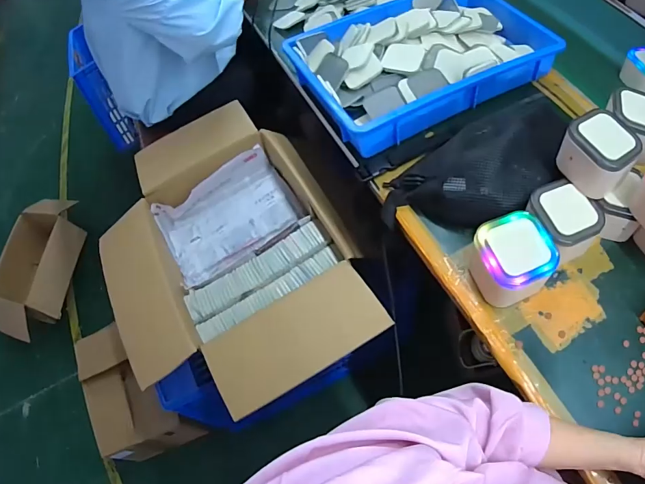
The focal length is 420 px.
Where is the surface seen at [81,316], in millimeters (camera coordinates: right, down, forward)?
(-927, 283, 1390)

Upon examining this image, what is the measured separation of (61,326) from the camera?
1.334 meters

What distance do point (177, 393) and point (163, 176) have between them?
18.05 inches

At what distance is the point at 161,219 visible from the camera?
2.968 feet

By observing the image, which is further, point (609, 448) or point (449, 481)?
point (609, 448)

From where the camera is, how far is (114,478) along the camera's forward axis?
40.34 inches

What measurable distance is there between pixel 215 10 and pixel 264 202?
42.6 cm

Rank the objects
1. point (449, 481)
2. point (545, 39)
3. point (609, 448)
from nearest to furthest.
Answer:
1. point (449, 481)
2. point (609, 448)
3. point (545, 39)

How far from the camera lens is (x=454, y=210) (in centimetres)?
52.0

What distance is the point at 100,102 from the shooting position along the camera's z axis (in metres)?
1.228

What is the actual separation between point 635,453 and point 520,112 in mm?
468

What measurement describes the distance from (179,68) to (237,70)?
8.28 inches

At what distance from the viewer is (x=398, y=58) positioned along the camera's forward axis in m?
0.623

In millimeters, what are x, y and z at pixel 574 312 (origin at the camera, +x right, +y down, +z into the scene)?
(310, 92, 450)

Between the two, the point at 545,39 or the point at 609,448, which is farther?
the point at 545,39

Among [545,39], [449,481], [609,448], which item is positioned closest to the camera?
[449,481]

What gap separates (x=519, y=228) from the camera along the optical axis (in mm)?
447

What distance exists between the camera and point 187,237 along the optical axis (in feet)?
2.971

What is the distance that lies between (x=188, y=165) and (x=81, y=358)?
695 millimetres

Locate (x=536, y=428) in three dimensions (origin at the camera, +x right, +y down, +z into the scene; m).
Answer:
(0.190, 0.176, 0.323)

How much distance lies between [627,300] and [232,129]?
2.714ft

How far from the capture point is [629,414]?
0.370 metres
